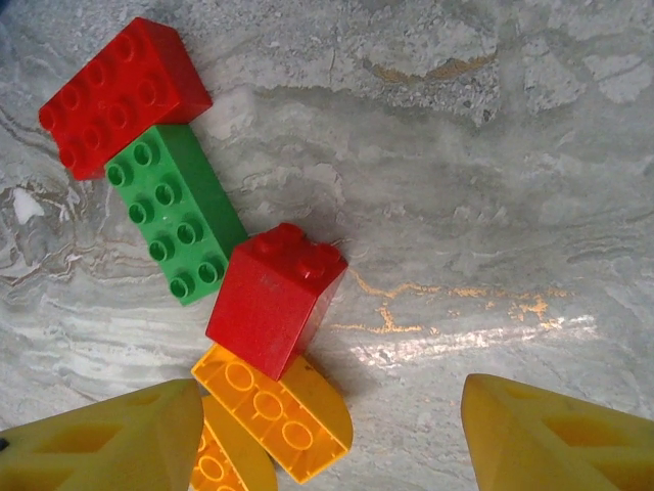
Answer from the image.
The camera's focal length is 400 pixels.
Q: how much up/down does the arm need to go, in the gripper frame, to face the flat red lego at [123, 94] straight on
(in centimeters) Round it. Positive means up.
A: +6
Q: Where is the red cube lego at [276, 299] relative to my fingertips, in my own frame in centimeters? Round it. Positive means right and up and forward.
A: -2, +0, +4
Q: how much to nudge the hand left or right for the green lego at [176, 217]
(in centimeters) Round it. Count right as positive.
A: -6
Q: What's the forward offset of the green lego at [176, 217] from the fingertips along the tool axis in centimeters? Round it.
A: 7
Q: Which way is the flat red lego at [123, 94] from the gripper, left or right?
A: left
